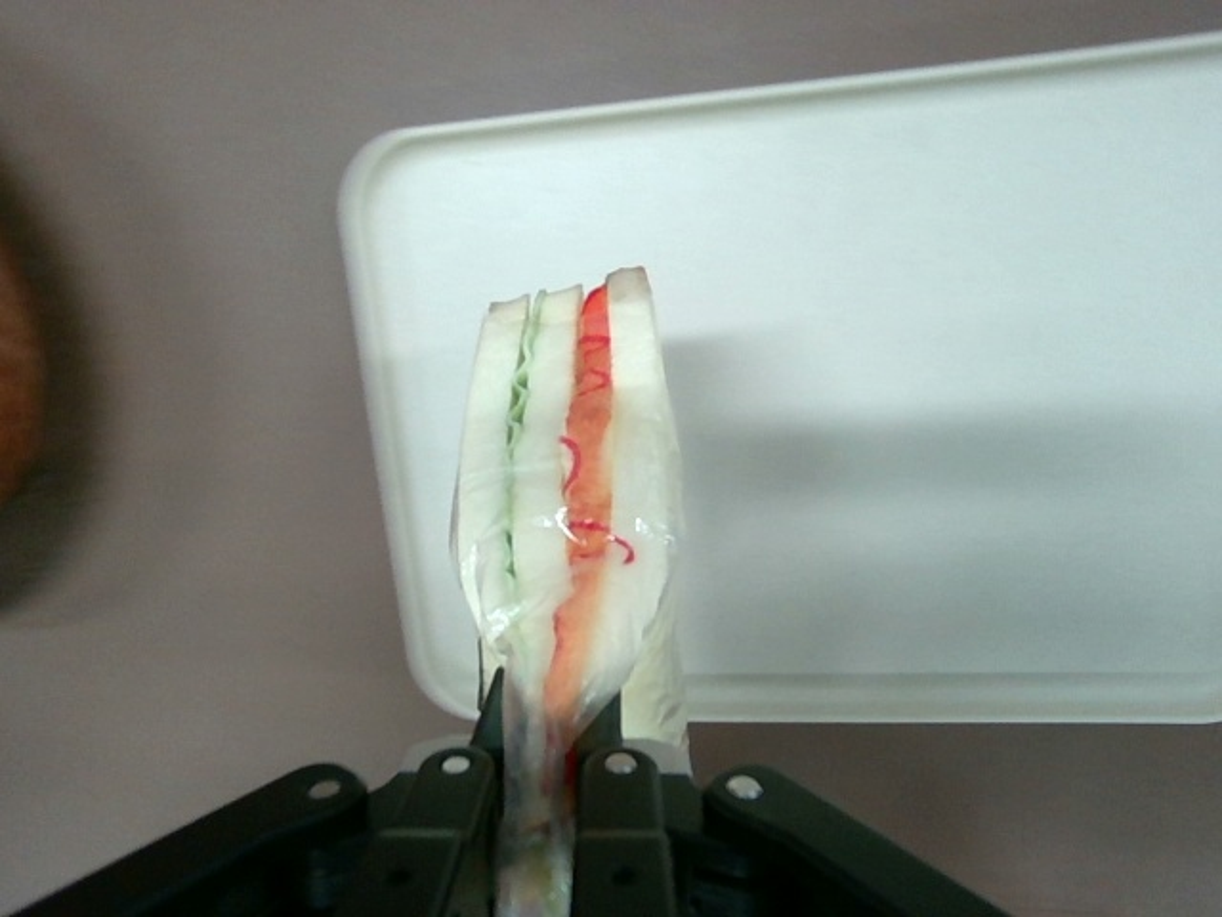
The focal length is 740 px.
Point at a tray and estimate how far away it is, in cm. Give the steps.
Location: (915, 287)
Edges: (780, 86), (780, 719)
Size in pixels = 719 − 86 = 633 px
Actual size ≈ 27.0 cm
Distance from the camera = focal length × actual size ÷ size in pixels = 740 × 27.0 ÷ 633 = 31.6 cm
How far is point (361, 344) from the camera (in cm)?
33.1
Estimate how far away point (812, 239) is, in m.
0.294
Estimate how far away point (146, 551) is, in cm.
37.2
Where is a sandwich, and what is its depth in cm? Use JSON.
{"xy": [568, 518], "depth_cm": 15.6}
